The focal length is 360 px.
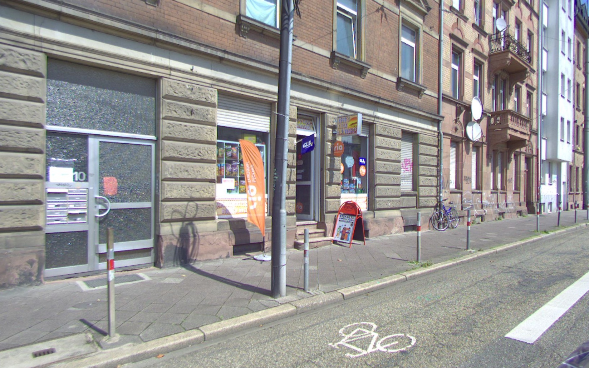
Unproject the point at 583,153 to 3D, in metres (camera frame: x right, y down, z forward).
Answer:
(23.78, -2.38, 29.74)

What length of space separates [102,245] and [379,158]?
7806mm

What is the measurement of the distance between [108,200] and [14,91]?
1.96 meters

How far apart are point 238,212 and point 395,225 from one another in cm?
565

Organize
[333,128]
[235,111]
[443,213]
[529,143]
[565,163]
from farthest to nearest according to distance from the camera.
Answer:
1. [565,163]
2. [529,143]
3. [443,213]
4. [333,128]
5. [235,111]

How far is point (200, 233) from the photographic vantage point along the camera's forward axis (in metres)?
6.79

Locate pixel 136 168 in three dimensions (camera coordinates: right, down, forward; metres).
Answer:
(-2.82, -0.27, 6.27)

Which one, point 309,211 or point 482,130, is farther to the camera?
point 482,130

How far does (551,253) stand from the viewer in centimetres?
878

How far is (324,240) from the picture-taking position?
8797mm

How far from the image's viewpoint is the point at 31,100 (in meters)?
5.09

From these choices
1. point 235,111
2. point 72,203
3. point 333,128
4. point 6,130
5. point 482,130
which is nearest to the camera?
point 6,130

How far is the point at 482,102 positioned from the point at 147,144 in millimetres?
15161

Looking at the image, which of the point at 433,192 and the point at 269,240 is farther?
the point at 433,192

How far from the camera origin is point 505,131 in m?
16.1

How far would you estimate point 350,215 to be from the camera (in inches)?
358

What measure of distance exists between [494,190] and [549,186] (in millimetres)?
8990

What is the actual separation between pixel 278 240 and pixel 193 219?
2100 mm

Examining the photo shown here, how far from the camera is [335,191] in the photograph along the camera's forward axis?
30.8 feet

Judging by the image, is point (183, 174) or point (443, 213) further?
point (443, 213)

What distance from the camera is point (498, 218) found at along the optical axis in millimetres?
16768

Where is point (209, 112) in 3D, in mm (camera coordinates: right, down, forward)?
(-1673, -1361, 6948)

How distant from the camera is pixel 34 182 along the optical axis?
5.09 m
